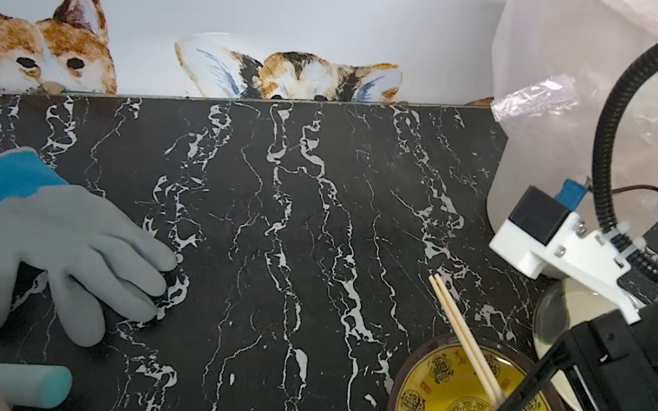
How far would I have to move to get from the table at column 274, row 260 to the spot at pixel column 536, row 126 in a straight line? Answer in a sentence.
The estimated distance from the spot at pixel column 536, row 126 to the table at column 274, row 260 is 257 millimetres.
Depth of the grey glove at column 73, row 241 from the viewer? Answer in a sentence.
The grey glove at column 73, row 241 lies at roughly 390 millimetres from the camera.
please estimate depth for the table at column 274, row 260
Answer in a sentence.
The distance from the camera to the table at column 274, row 260 comes out to 413 millimetres.
